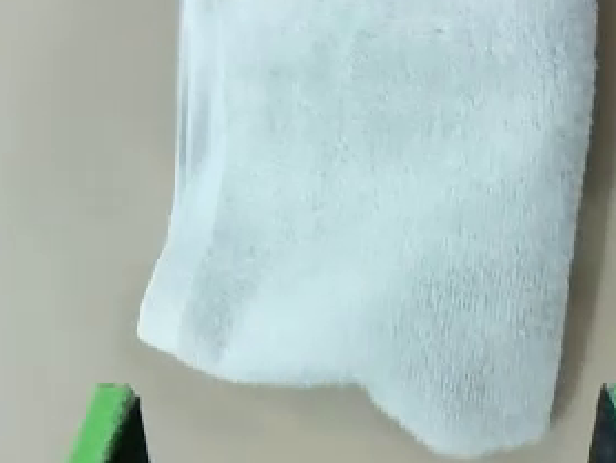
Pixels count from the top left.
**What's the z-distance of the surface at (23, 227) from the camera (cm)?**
approximately 46.0 centimeters

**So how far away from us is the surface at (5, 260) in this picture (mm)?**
approximately 484 millimeters

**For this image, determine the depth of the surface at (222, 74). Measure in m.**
approximately 0.300 meters

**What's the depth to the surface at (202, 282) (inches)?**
approximately 12.2 inches

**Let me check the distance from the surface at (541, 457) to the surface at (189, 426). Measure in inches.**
approximately 7.2 inches

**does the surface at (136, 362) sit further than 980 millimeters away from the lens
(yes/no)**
no

